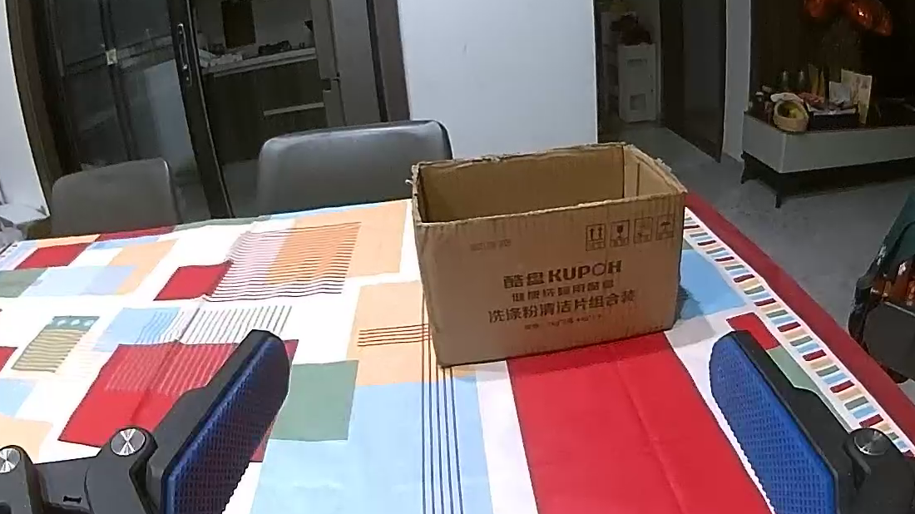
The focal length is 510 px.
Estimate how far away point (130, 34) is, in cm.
143.5
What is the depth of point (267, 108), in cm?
338.1
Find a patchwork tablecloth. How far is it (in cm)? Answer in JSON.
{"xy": [373, 456], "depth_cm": 36.1}
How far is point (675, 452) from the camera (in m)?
0.34
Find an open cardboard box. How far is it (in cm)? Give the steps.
Pixel: (547, 256)
Edge pixels: (419, 268), (682, 234)
Size in pixels = sqrt((682 - 419)**2 + (268 - 234)**2) = 265 px
Physical size ~ 23.1 cm
Depth = focal length * physical size / size in pixels = 510 * 23.1 / 265 = 44.5 cm
